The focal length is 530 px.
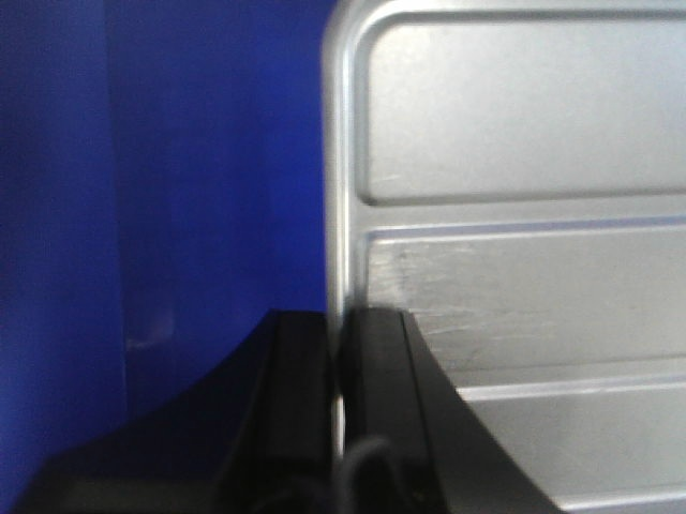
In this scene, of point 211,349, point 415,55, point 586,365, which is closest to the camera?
point 415,55

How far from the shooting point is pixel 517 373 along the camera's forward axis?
0.134 metres

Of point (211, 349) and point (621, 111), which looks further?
point (211, 349)

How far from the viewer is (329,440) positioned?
0.255ft

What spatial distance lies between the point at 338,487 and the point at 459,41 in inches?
3.41

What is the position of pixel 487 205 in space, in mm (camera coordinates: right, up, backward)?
(35, 6, -120)

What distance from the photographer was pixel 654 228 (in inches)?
5.02

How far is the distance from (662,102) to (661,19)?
0.057 ft

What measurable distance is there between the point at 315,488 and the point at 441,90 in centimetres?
8.0

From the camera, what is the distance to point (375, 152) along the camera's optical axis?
0.371ft

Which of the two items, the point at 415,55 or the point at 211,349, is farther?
the point at 211,349

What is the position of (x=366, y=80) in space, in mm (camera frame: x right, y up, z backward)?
(7, 31, -109)

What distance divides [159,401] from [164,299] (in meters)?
0.053

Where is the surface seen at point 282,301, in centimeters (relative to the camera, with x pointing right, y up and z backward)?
(-2.6, -3.7, -28.6)

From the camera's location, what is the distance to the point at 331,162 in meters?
0.110

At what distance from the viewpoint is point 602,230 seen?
126mm

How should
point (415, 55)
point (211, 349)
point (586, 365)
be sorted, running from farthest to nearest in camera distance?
point (211, 349)
point (586, 365)
point (415, 55)

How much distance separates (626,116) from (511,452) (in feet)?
0.284

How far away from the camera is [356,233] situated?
11.4 centimetres

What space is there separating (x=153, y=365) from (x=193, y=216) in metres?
0.081

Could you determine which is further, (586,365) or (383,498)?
(586,365)

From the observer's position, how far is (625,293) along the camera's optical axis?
0.131 metres

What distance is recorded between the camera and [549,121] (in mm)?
117
